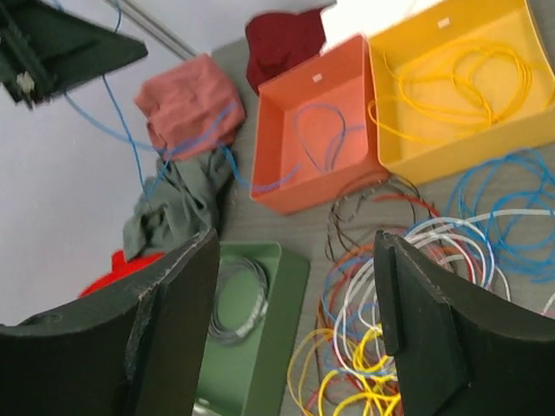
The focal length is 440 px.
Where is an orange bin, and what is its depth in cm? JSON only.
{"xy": [321, 163], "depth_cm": 61.5}
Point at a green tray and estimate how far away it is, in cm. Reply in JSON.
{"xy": [229, 380], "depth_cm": 55.4}
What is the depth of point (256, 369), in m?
0.468
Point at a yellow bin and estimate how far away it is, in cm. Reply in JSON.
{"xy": [436, 133], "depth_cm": 51.4}
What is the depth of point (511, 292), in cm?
39.2
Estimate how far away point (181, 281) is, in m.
0.105
